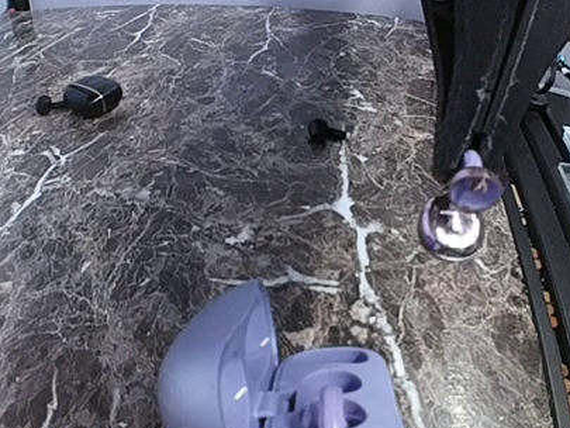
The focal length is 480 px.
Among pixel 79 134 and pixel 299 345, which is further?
pixel 79 134

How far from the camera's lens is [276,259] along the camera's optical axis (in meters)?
0.273

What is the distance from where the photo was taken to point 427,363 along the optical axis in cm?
22.0

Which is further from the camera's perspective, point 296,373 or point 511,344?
point 511,344

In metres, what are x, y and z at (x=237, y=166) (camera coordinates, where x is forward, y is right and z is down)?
(0.340, -0.034, -0.033)

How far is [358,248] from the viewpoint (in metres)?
0.280

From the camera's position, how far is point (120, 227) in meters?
0.292

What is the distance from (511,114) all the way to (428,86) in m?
0.363

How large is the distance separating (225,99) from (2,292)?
249 millimetres

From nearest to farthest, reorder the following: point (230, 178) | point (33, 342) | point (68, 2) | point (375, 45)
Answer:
1. point (33, 342)
2. point (230, 178)
3. point (375, 45)
4. point (68, 2)

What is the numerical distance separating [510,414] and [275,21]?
0.525 metres

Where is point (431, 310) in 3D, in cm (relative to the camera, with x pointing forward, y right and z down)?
(24.5, 7.7, 5.1)

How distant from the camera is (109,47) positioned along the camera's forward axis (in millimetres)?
524

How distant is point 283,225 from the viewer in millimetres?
294

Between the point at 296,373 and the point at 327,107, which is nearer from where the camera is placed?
the point at 296,373

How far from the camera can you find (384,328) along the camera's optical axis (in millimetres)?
236

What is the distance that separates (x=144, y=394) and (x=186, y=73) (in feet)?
1.103

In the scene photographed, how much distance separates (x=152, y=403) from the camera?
0.668ft

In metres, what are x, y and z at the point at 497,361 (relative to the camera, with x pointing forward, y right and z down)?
(0.218, 0.106, 0.074)

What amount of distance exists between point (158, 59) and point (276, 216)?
0.282 metres

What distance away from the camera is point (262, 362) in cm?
10.9

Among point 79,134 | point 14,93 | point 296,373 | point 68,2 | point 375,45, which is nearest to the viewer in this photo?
point 296,373

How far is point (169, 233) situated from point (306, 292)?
9.3 centimetres
